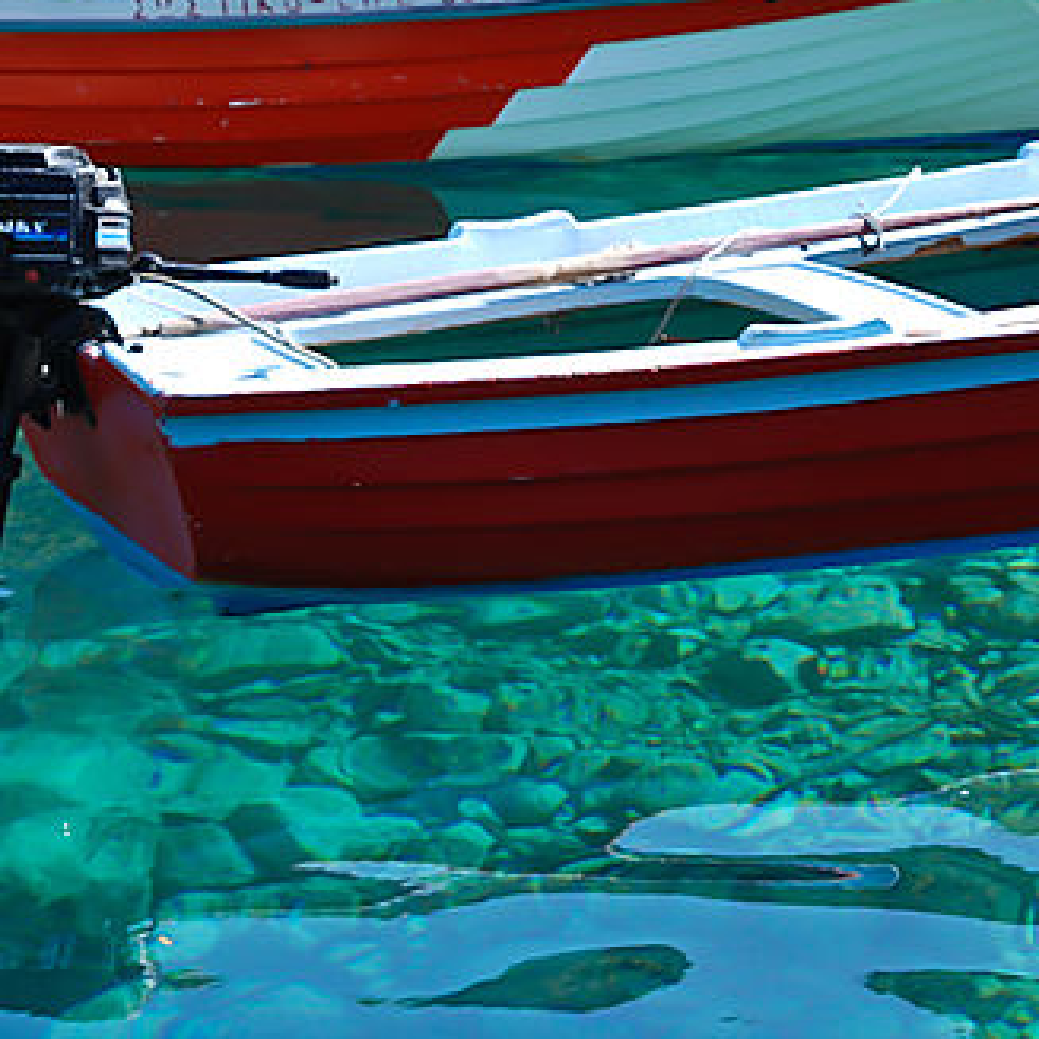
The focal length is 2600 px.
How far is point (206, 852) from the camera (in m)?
5.820
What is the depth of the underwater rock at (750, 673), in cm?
655.1
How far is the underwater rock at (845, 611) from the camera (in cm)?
683.6
